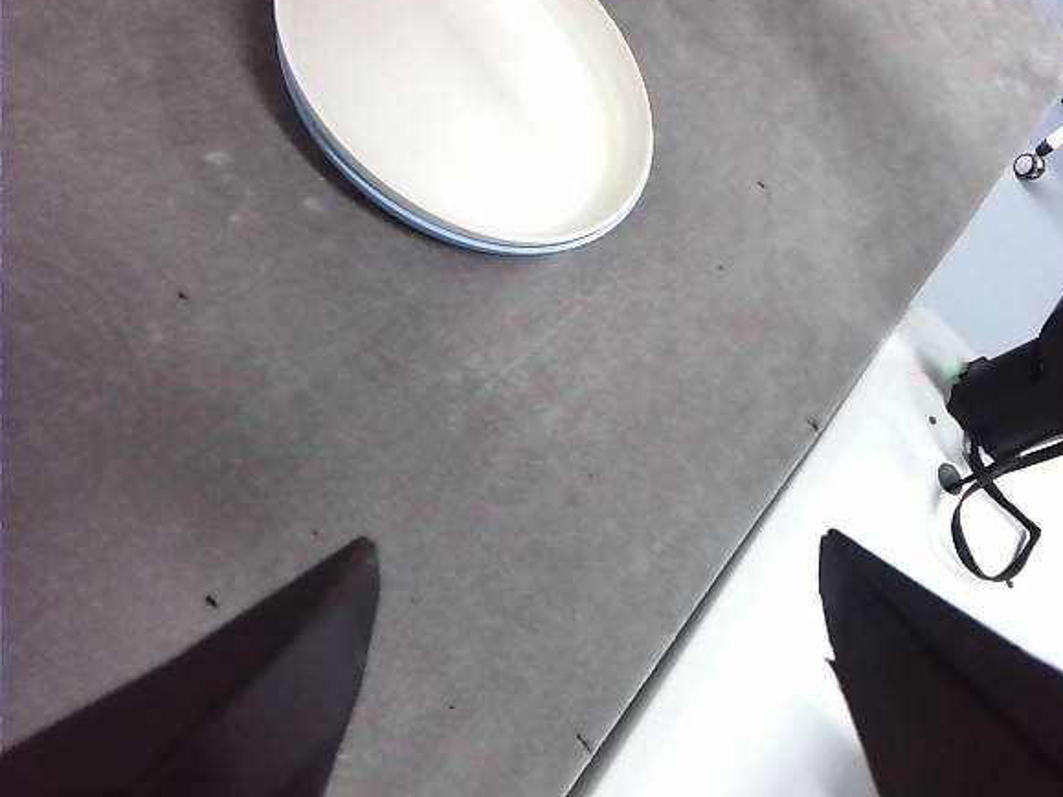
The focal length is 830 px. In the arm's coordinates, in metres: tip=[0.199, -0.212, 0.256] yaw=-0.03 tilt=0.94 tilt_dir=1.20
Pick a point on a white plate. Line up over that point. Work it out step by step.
White plate: pixel (467, 76)
Going straight down, the gripper lands at: (343, 717)
Gap right in the picture ≈ 0.016 m
Gap up in the picture ≈ 0.319 m
Picture right, in the arm's axes = (cos(yaw), sin(yaw)) = (cos(-0.03), sin(-0.03)) = (1.000, -0.030)
Picture up, in the arm's axes = (-sin(yaw), cos(yaw)) = (0.030, 1.000)
Move = gap right · picture right + gap up · picture up = 0.016 · (1.000, -0.030) + 0.319 · (0.030, 1.000) = (0.026, 0.319) m
New position = tip + move = (0.199, -0.212) + (0.026, 0.319) = (0.225, 0.107) m
Distance to move = √(0.026² + 0.319²) = 0.320 m
Lined up to begin with (within 0.02 m)? 0.320 ≥ 0.02, so no
